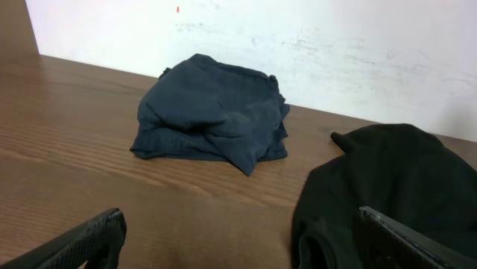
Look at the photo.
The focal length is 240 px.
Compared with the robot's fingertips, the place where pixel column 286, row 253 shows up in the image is lower.
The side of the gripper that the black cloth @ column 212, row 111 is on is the left.
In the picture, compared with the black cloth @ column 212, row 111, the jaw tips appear lower.
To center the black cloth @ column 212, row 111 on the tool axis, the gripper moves 3.9 cm left and 5.0 cm down.
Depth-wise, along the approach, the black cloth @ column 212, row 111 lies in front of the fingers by 25.2 cm.
